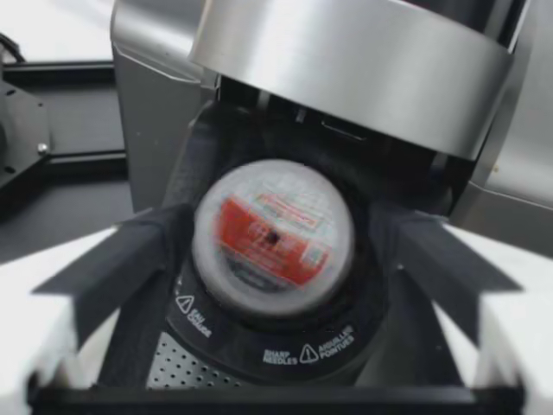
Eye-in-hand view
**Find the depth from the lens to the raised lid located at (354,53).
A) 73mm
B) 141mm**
B) 141mm

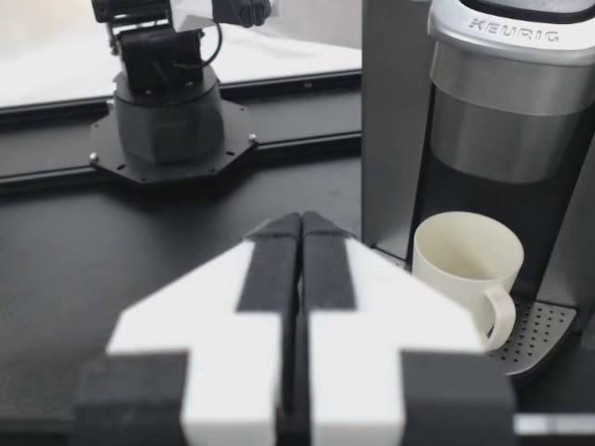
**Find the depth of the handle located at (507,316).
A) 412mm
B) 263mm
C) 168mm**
A) 412mm

